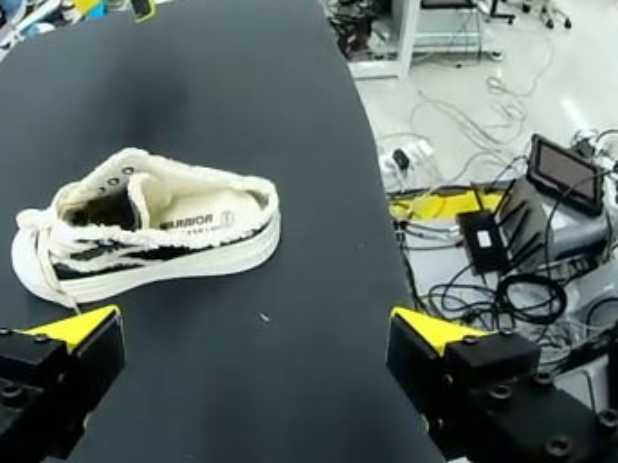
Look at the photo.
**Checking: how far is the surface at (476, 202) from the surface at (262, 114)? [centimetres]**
96.1 cm

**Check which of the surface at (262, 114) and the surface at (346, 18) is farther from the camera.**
the surface at (346, 18)

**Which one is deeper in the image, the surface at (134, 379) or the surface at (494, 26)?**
the surface at (494, 26)

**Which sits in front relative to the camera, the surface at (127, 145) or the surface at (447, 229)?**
the surface at (127, 145)

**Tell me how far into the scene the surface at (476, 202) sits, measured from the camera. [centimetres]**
117.1 cm

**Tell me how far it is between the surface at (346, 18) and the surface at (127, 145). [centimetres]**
171.2 cm

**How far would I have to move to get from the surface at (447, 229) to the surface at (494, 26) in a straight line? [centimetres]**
162.9 cm

